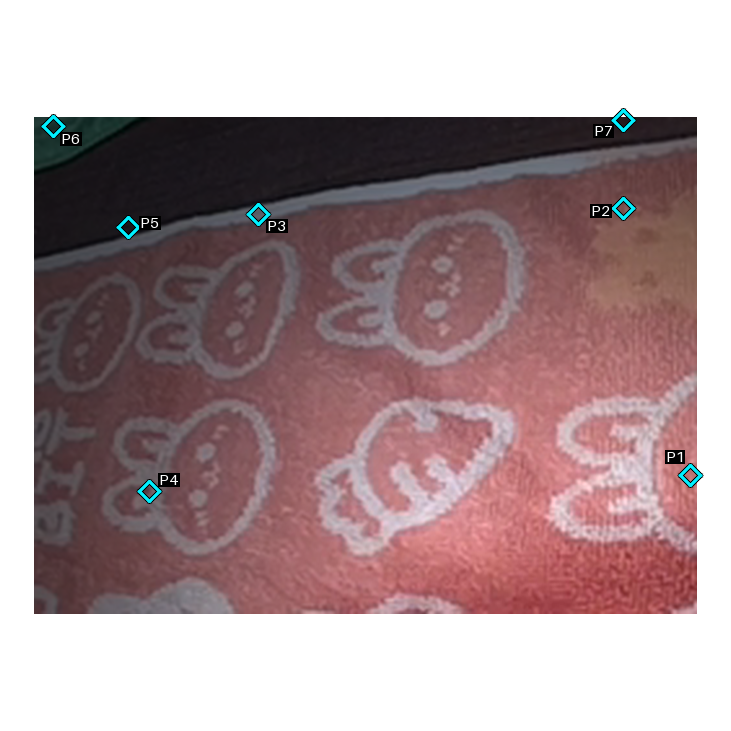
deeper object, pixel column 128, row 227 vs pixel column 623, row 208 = pixel column 128, row 227
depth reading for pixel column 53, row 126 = 42.0 centimetres
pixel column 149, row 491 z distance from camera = 27.8 centimetres
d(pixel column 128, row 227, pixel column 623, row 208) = 20.9 centimetres
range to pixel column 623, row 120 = 24.9 centimetres
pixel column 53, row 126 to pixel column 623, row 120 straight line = 29.7 centimetres
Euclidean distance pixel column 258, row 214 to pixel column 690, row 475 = 18.3 centimetres
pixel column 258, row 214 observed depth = 31.1 centimetres
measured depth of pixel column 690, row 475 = 19.2 centimetres
